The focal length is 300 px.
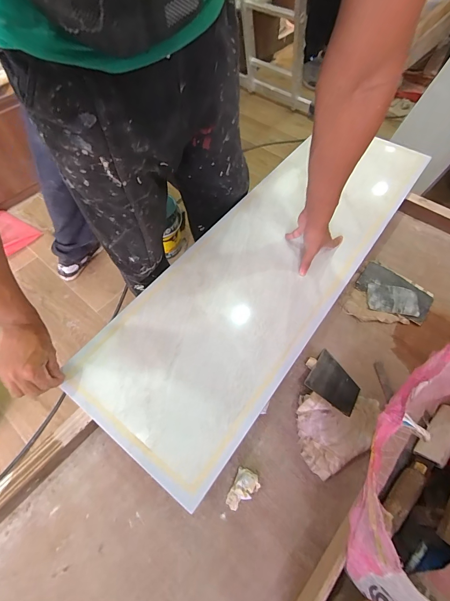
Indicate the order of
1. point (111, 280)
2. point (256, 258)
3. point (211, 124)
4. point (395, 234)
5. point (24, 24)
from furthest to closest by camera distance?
point (111, 280) > point (395, 234) > point (256, 258) > point (211, 124) > point (24, 24)

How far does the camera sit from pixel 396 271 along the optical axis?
0.727 metres

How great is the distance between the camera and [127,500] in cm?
49.2

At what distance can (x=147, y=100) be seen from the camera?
452mm

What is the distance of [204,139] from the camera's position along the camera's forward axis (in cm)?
59.2

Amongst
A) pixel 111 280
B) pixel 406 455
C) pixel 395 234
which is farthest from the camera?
pixel 111 280

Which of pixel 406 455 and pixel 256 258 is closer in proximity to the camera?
pixel 406 455

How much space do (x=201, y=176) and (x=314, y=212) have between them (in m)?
0.271

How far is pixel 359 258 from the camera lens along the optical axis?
66.6 cm

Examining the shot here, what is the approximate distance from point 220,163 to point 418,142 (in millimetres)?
804

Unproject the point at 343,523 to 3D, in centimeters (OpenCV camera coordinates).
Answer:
(18.1, 34.2, 46.2)

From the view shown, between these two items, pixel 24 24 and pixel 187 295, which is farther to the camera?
pixel 187 295

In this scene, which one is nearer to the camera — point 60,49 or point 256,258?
point 60,49

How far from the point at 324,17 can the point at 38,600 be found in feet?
7.382

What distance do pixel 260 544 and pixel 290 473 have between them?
109 mm

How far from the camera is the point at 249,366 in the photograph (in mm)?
545

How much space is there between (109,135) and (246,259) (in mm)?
347

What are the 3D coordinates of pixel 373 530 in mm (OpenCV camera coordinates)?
(153, 238, 312)

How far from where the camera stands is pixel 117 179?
49.4 cm

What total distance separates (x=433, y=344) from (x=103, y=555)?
26.86 inches

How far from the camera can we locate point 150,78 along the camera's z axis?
441mm

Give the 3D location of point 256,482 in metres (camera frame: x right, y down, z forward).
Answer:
(0.049, 0.289, 0.480)

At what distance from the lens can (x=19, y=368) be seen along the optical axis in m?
0.453
